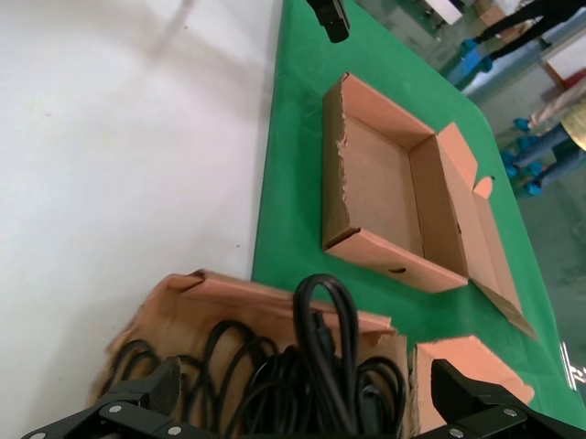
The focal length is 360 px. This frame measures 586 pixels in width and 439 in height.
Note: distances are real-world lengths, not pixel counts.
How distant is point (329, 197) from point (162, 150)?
0.568 ft

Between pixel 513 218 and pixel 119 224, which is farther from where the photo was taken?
pixel 513 218

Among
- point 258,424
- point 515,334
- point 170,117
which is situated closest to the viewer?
point 258,424

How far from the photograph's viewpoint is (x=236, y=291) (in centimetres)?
24.5

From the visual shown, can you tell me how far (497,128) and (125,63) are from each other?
4023mm

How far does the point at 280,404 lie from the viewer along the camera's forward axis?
0.235 m

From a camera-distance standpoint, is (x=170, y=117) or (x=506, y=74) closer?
(x=170, y=117)

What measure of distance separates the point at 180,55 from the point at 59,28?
11.6 cm

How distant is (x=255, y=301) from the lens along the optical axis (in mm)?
265

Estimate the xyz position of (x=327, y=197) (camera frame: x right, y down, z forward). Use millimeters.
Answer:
(35, -26, 393)

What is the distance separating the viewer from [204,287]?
0.800ft

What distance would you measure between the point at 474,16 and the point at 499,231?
5.888 meters

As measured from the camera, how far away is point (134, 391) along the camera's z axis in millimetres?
112

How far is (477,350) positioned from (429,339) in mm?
63

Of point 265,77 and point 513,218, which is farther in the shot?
point 513,218

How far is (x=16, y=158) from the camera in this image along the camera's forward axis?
25.2 centimetres

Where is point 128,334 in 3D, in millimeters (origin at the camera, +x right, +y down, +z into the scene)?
(-103, 71, 222)

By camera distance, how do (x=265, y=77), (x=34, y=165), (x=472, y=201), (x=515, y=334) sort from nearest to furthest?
1. (x=34, y=165)
2. (x=265, y=77)
3. (x=515, y=334)
4. (x=472, y=201)

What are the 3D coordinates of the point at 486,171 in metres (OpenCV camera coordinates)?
(0.403, -0.105, 0.749)

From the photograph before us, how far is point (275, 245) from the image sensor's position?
33.9 centimetres

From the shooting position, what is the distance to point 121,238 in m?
0.269

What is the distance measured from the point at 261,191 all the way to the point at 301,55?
0.855 feet

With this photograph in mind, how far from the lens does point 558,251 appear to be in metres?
2.913
